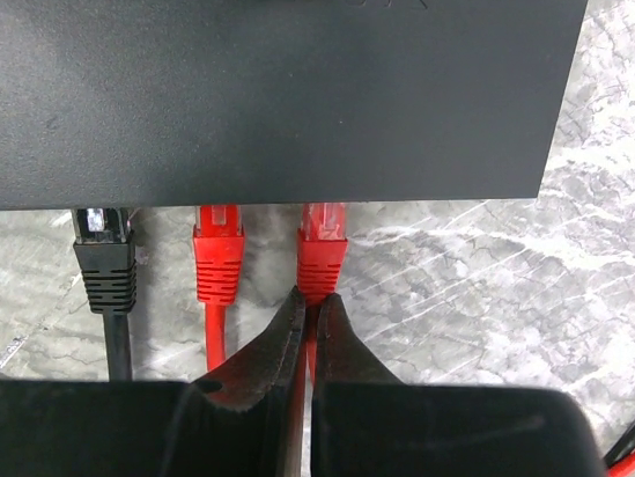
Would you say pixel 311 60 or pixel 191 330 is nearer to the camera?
pixel 311 60

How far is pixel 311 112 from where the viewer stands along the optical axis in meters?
0.103

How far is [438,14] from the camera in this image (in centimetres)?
9.9

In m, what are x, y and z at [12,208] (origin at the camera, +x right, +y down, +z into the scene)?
(-0.068, -0.007, 0.102)

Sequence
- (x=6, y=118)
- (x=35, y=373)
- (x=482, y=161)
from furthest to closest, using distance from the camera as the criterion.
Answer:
(x=35, y=373)
(x=482, y=161)
(x=6, y=118)

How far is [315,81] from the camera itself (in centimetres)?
10.0

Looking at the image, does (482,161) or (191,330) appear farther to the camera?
(191,330)

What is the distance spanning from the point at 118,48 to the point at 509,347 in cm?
16.8

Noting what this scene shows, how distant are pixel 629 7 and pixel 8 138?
0.171 meters

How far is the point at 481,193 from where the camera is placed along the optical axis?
0.120m

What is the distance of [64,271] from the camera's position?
0.433ft

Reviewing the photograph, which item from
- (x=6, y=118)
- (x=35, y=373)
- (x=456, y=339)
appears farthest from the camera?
(x=456, y=339)

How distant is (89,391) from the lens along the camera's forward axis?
0.034 meters

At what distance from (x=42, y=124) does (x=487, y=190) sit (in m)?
0.106

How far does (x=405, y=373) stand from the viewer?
173mm

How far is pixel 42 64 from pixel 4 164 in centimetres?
2.3

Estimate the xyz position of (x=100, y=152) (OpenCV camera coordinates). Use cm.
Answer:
(-4.7, -1.9, 9.9)

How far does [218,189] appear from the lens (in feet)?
0.354

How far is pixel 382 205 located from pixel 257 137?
0.054m

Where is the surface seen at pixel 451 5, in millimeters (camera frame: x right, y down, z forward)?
(29, -51, 98)

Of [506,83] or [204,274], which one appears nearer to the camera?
[506,83]

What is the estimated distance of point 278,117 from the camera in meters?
0.103

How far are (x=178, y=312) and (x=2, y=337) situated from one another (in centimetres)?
5.1
